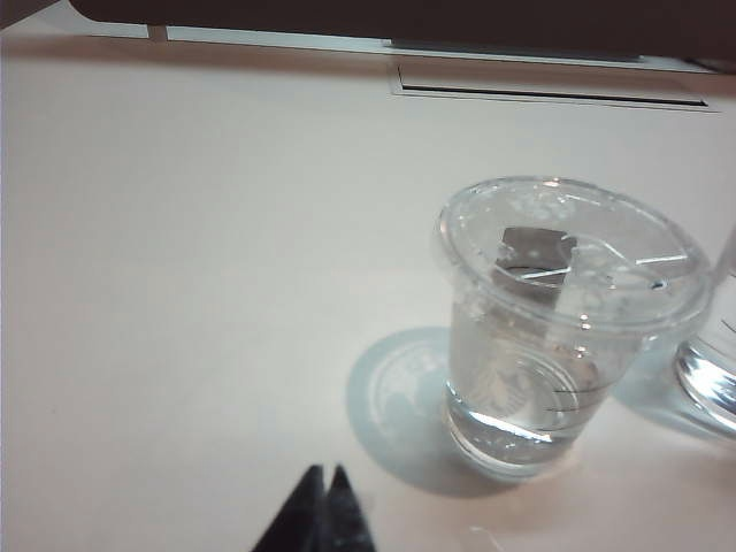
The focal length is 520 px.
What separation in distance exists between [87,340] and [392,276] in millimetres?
177

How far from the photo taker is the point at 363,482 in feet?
0.739

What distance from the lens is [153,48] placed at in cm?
66.8

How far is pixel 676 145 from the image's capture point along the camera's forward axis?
53.8 cm

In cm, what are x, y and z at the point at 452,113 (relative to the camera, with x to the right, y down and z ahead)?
(8.1, -17.8, 56.6)

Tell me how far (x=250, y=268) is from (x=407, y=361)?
12.3 centimetres

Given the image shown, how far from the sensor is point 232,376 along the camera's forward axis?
0.265 metres

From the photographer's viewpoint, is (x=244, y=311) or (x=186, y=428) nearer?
(x=186, y=428)

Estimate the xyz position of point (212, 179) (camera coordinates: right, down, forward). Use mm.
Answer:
(-133, -78, 420)

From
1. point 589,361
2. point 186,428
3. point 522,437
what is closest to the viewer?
point 589,361

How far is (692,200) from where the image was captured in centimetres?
44.7

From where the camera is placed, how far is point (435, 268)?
0.348m

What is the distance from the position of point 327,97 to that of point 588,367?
0.477m

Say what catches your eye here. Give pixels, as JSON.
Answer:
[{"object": "squat clear cup", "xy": [553, 345]}]

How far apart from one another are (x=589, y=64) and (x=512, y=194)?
2.110ft

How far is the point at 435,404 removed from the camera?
0.260 meters

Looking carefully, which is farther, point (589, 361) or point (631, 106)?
point (631, 106)

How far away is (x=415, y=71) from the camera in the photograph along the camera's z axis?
2.192 feet
